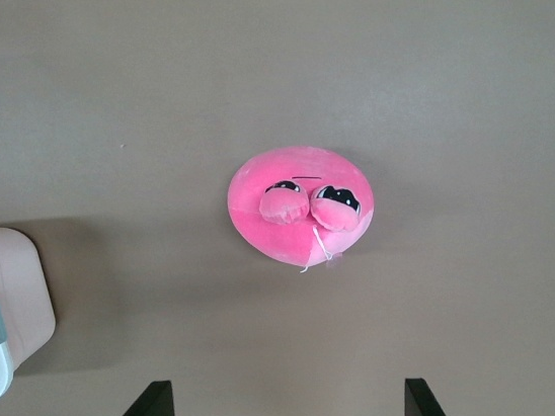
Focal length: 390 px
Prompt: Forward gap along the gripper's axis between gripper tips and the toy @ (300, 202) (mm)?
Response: 238

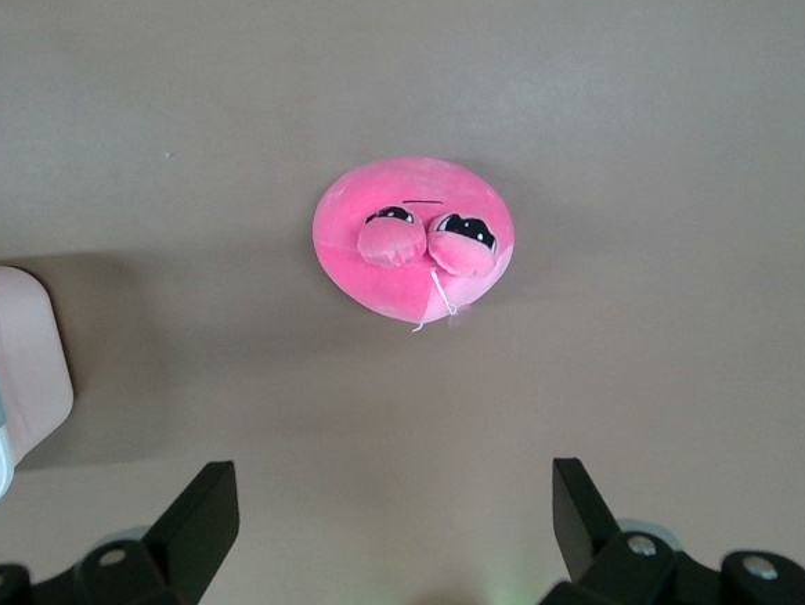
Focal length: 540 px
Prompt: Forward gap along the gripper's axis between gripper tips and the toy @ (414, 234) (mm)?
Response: 234

